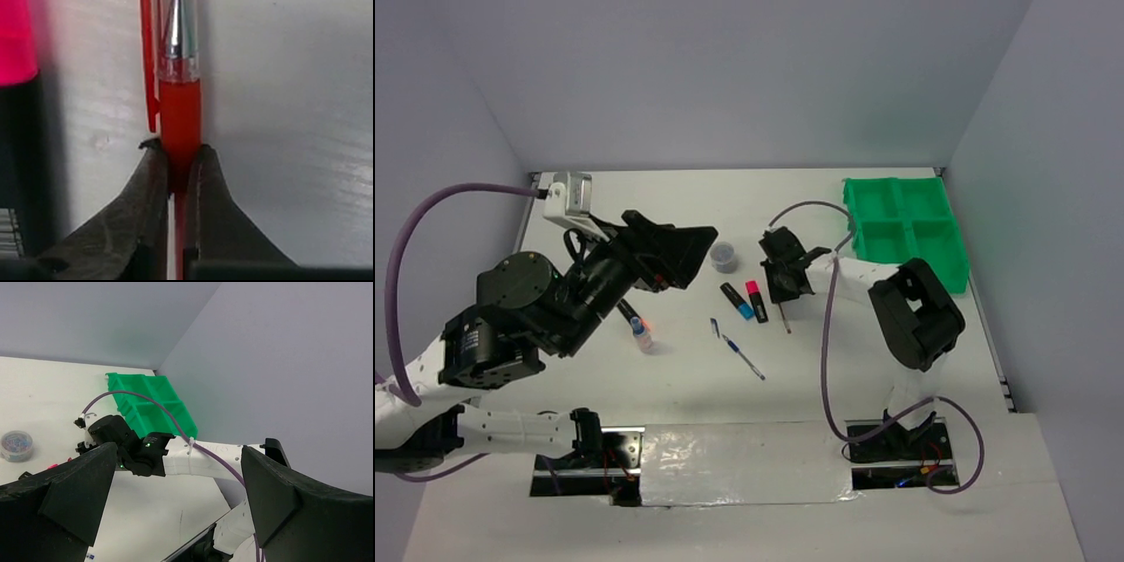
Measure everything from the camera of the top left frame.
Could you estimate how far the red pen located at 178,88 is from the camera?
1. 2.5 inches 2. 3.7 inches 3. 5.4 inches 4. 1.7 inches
3
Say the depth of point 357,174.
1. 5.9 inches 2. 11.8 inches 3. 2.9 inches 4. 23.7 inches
1
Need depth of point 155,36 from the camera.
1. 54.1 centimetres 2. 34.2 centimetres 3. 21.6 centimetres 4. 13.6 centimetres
4
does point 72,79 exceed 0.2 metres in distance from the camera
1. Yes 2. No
2
